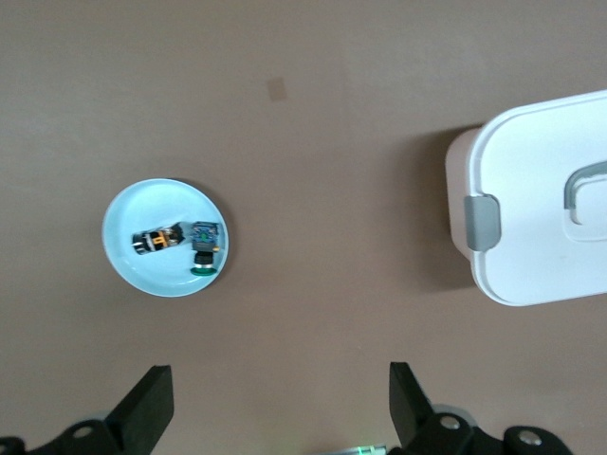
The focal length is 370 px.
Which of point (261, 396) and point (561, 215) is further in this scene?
point (261, 396)

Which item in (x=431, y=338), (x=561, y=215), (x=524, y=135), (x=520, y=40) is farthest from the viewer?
(x=431, y=338)

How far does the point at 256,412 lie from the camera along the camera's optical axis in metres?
0.653

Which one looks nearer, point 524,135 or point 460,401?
point 524,135

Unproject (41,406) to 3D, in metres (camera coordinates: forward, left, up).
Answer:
(0.637, 0.463, -0.305)

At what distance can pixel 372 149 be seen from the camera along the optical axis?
1.787 ft

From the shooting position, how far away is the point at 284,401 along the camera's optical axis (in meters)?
0.648

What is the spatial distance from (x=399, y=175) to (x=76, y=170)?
1.584ft

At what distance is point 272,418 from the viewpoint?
656 millimetres

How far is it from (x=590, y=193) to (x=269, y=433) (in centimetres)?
61.9

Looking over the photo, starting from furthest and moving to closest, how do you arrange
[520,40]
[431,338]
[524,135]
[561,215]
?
[431,338] → [520,40] → [561,215] → [524,135]

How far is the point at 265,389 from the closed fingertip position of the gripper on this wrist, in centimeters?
52.6

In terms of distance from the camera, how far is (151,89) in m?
0.516

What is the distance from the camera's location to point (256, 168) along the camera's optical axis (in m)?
0.547

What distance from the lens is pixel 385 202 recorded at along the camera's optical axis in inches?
22.24

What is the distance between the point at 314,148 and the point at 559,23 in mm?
381

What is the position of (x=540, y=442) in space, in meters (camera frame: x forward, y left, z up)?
(0.092, -0.059, -0.053)

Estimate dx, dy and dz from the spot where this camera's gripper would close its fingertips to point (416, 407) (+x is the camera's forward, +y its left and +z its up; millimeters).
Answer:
(-49, -45, 7)

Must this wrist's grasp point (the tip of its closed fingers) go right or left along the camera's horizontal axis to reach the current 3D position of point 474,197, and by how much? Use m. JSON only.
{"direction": "right", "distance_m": 0.200}

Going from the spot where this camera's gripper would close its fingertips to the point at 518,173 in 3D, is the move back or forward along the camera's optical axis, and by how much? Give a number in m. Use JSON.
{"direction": "forward", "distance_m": 0.242}

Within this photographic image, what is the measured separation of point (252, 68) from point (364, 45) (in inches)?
6.28

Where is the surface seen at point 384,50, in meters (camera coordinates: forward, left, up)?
(0.512, -0.109, 0.254)

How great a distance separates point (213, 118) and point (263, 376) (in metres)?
0.432

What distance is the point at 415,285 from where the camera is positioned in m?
0.600

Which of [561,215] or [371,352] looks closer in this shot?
[561,215]

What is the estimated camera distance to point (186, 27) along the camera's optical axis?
1.632 ft
